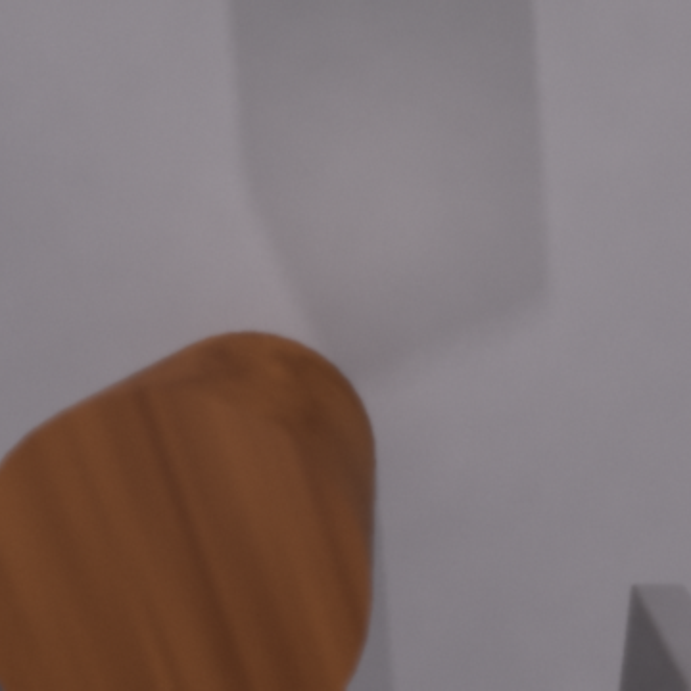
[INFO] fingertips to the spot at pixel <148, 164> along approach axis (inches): 1.6
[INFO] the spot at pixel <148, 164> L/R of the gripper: left
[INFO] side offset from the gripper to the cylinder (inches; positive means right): -0.4
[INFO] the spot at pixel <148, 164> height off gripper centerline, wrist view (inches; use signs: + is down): -2.0
